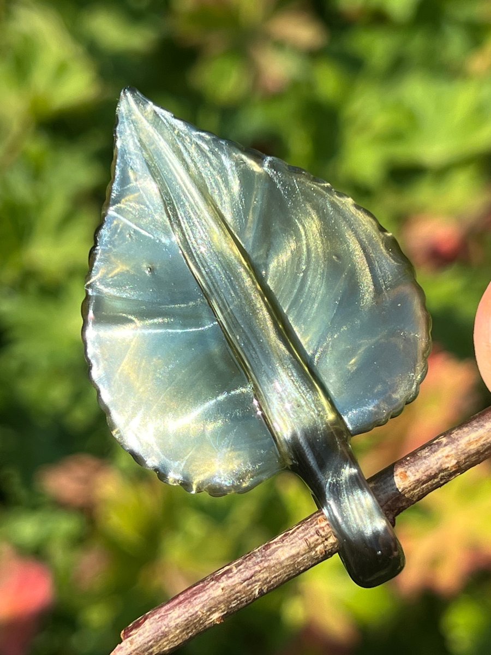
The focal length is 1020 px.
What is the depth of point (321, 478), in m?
0.097
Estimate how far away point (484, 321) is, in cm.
10.7
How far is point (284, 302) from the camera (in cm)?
10.1
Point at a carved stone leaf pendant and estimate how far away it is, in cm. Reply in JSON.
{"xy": [249, 325], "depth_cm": 10.0}
